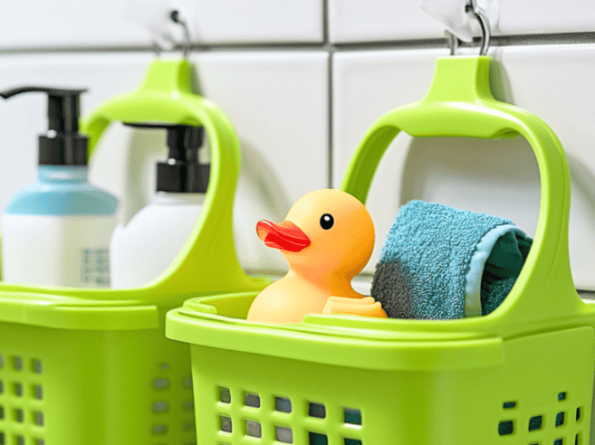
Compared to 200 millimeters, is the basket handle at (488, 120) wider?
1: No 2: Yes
1
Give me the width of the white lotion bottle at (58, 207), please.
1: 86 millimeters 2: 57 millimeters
2
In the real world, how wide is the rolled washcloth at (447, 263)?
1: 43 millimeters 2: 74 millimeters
2
